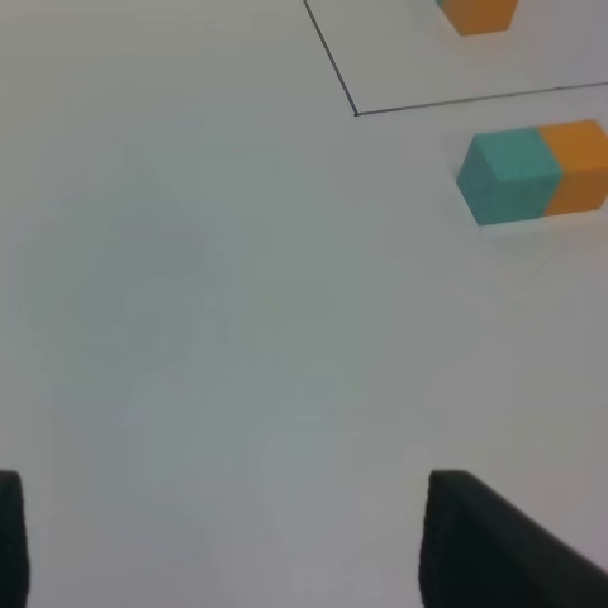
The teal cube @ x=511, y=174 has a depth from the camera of 0.46m.
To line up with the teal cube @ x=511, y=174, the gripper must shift right.
